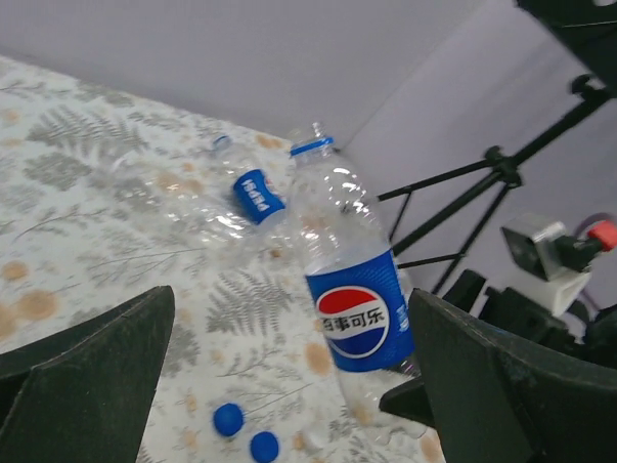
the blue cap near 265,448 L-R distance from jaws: 2.8 centimetres left
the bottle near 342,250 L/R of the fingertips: right
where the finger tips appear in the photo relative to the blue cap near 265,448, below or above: above
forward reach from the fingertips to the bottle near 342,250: 8.6 centimetres
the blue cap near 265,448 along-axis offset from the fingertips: 2.2 centimetres
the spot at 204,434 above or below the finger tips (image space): below
